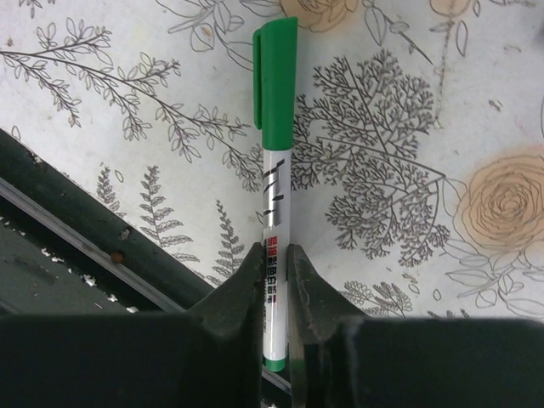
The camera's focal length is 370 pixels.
the surface at (384, 346) depth - 0.03 m
the surface at (321, 206) minus the surface at (216, 323) depth - 0.07 m
distance from camera to the surface at (227, 93) - 0.13 m
the surface at (400, 254) camera distance - 0.15 m
sensor-to-surface at (243, 80) distance - 0.13 m
distance from camera to the surface at (319, 132) - 0.13 m
